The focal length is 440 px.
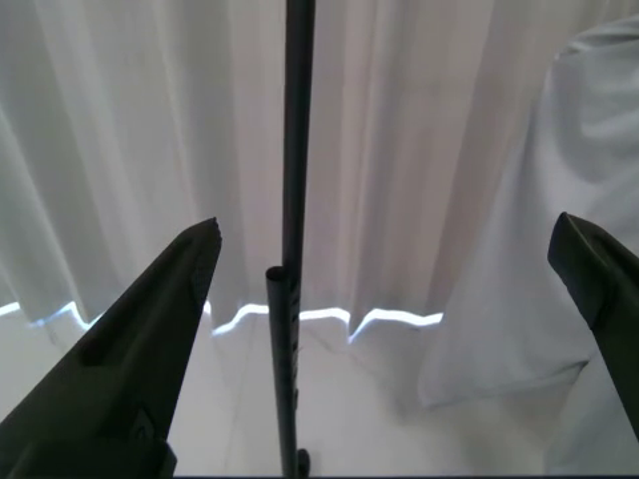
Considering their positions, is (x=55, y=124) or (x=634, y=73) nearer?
(x=634, y=73)

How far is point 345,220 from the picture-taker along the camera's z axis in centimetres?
120.7

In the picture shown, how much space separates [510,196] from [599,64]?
174 millimetres

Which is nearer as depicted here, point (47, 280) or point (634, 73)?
point (634, 73)

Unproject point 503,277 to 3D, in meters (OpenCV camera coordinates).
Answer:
(0.254, 0.053, 0.583)

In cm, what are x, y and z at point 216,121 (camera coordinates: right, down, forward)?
(-24.6, -28.2, 105.7)

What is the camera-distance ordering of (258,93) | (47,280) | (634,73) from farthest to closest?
(47,280), (258,93), (634,73)

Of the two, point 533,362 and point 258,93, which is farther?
point 258,93

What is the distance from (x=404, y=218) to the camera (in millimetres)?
1211

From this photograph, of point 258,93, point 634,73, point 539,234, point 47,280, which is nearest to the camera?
point 634,73

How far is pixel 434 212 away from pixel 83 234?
974 millimetres

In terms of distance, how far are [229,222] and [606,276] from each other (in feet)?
3.786

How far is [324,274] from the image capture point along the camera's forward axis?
1.340 metres

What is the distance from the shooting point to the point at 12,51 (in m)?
0.953

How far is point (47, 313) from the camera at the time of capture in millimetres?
1389

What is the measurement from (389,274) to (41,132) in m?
0.982

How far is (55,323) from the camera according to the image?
4.511 feet

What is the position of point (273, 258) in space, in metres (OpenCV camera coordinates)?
(-0.136, 0.058, 1.310)

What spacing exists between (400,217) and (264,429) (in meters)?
0.664

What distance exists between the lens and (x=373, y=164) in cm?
106.5

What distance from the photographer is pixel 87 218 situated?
1.224 meters

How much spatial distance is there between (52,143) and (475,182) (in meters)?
1.054

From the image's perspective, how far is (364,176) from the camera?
107.5 cm
